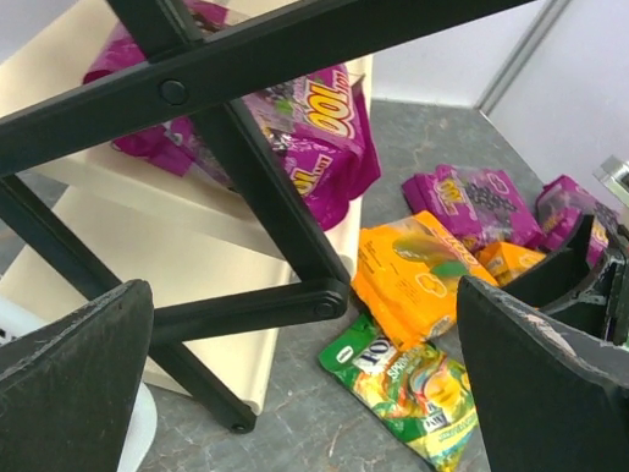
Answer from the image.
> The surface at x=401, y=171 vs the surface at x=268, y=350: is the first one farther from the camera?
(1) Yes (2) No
(1)
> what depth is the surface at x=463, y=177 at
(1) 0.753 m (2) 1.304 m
(1)
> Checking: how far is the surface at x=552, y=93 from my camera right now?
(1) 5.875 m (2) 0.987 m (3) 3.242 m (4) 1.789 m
(2)
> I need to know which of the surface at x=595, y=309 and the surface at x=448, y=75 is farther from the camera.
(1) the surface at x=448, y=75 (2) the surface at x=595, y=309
(1)
